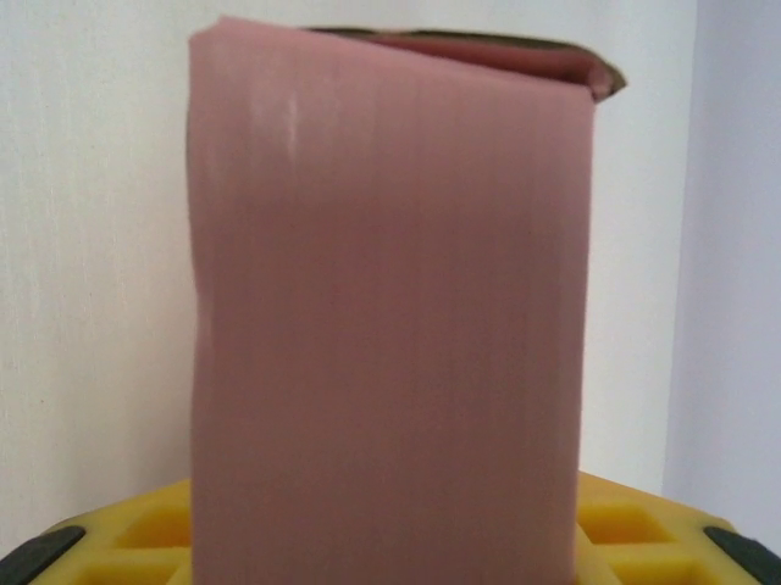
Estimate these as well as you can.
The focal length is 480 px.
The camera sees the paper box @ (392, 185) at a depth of 2 inches.
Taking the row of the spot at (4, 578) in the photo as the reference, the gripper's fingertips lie above it.
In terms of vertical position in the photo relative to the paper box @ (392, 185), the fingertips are further down.
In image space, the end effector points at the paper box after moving up.
